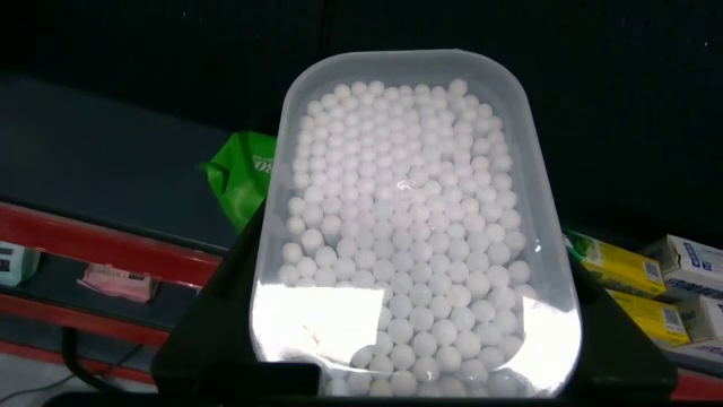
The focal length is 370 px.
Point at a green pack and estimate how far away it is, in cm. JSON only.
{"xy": [240, 167], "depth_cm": 25.4}
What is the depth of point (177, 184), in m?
0.36
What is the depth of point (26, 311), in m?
0.68
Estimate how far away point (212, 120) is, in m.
0.41
